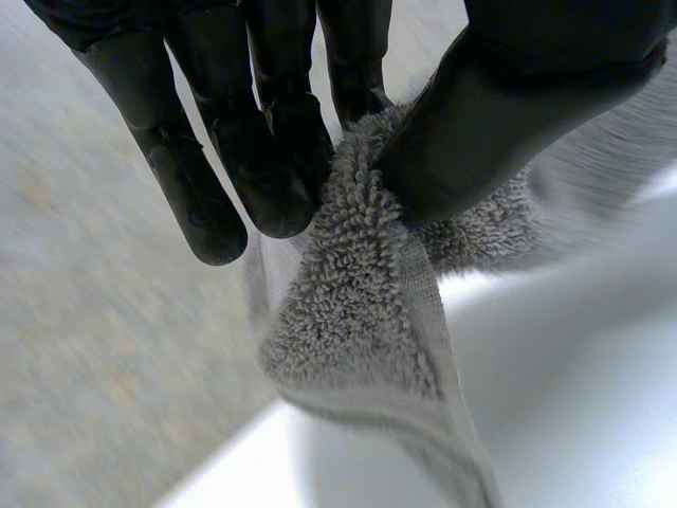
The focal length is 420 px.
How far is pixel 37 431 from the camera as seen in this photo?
0.48 meters

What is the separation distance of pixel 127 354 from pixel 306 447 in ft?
0.83

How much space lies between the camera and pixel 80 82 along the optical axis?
0.52 m

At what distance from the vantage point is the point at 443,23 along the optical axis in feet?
2.54

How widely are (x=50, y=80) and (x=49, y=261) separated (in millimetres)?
221

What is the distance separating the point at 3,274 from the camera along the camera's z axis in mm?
473

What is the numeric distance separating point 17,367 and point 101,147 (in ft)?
0.92

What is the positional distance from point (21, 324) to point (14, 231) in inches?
4.28

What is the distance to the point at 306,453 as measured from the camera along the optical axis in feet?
1.52

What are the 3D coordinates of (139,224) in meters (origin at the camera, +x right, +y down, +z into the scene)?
(-0.260, -0.042, 0.536)

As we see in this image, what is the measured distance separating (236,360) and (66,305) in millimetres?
220

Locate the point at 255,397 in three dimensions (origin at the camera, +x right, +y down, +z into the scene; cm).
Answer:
(-11.8, 19.7, 58.3)

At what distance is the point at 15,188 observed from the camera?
0.48m

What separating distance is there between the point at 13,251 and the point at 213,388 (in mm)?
290

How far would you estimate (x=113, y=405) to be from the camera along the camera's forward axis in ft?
1.67

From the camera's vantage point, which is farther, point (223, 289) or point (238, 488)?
point (223, 289)

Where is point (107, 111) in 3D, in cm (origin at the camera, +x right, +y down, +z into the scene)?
(-29.7, -18.7, 52.6)

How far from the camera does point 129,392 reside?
1.699ft

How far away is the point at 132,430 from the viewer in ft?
1.70
